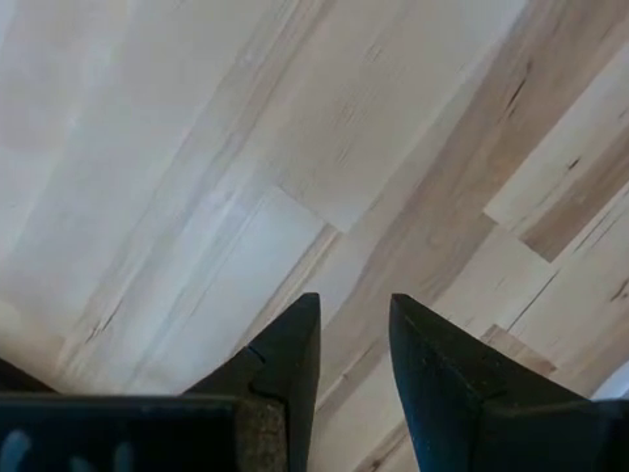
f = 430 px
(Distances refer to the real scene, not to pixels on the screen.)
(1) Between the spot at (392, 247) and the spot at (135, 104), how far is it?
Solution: Approx. 13.8 cm.
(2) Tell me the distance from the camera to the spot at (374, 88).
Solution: Approx. 18.8 cm.
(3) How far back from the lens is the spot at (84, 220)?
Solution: Approx. 21.4 cm.
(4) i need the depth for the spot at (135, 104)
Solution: Approx. 19.7 cm.
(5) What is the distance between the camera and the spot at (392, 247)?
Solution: Approx. 20.7 cm.
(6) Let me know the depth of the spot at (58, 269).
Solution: Approx. 22.2 cm.
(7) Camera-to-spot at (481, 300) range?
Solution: Approx. 21.2 cm.
